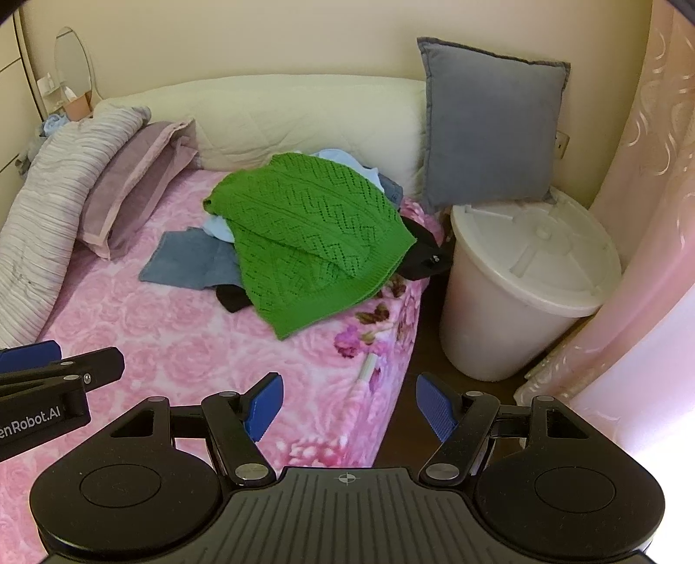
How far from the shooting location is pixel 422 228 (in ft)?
2.108

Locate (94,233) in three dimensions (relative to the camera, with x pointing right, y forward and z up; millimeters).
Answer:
(-671, 664, 186)

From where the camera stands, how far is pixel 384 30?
25.72 inches

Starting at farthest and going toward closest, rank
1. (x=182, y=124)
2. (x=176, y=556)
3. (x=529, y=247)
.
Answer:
(x=182, y=124) → (x=529, y=247) → (x=176, y=556)

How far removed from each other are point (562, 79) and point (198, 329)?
1047 millimetres

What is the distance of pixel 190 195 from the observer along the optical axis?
85.9 cm

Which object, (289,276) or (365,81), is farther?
(365,81)

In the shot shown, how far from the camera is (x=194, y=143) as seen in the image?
0.869 m

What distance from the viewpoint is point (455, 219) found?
0.702 metres

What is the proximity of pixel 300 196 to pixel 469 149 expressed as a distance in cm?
40.9

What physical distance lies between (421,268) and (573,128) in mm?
662

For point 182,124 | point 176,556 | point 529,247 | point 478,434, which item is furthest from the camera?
point 182,124

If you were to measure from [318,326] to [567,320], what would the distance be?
57.3 cm

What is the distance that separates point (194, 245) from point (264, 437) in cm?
49.9

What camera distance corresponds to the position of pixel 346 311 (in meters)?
0.589

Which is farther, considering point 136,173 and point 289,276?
point 136,173

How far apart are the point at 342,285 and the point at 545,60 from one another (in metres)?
0.814

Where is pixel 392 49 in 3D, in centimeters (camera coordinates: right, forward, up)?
(12.9, 69.4, 70.5)

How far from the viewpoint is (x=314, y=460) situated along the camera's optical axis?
0.448 metres

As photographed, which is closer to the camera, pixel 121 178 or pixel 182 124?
pixel 121 178

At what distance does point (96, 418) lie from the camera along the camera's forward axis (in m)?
0.483

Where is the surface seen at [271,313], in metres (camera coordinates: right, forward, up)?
(-0.134, 0.578, -0.019)

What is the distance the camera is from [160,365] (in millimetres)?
553
